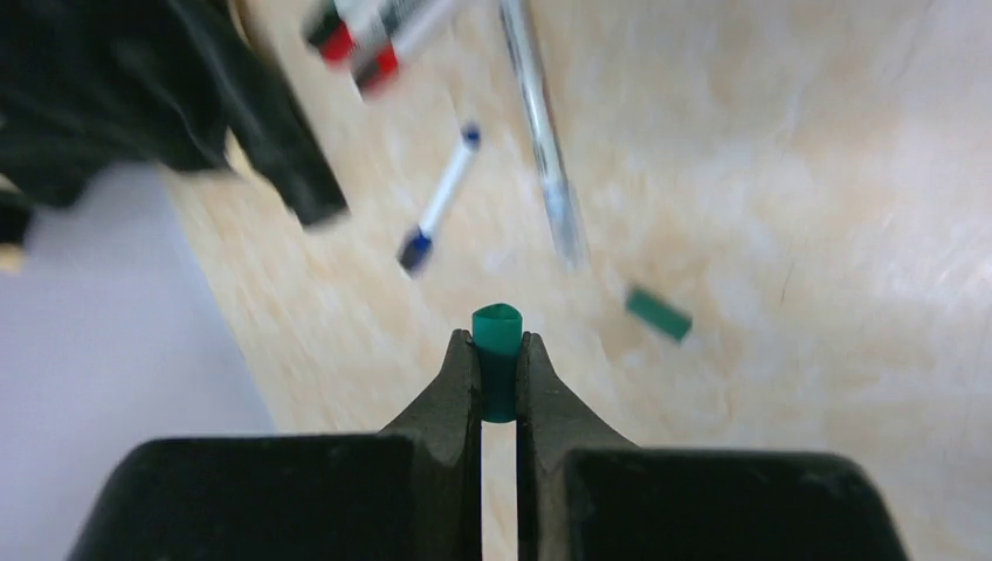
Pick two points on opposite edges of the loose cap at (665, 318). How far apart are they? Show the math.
True span: about 3.2 cm
Edge pixels: (627, 294), (688, 332)
Apparent span = sqrt((688 - 627)^2 + (332 - 294)^2) = 72 px
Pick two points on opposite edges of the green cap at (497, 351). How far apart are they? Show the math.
True span: about 3.0 cm
Edge pixels: (497, 304), (497, 422)
Apparent span = 422 - 304 = 118 px
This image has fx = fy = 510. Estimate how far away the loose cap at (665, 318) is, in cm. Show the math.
Distance from the camera = focal length * true span / apparent span = 510 * 3.2 / 72 = 22.7 cm
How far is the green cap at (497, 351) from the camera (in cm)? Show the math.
Distance from the camera = focal length * true span / apparent span = 510 * 3.0 / 118 = 13.0 cm
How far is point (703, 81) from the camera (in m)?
0.188
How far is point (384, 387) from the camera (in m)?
0.409
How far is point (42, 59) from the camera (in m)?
0.276
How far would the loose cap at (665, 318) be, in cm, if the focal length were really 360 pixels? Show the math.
Distance from the camera = focal length * true span / apparent span = 360 * 3.2 / 72 = 16.0 cm
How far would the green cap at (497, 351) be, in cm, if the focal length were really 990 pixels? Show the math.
Distance from the camera = focal length * true span / apparent span = 990 * 3.0 / 118 = 25.2 cm
